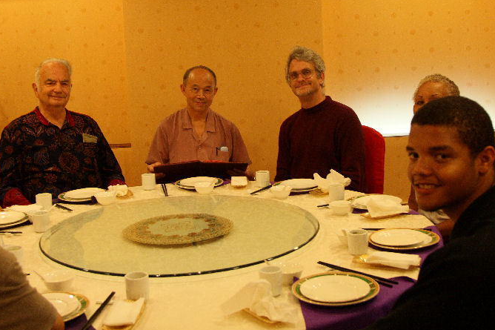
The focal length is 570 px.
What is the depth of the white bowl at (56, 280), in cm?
165.2
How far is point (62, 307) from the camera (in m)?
1.54
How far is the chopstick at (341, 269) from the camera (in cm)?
163.4
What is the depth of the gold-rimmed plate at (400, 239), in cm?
192.8
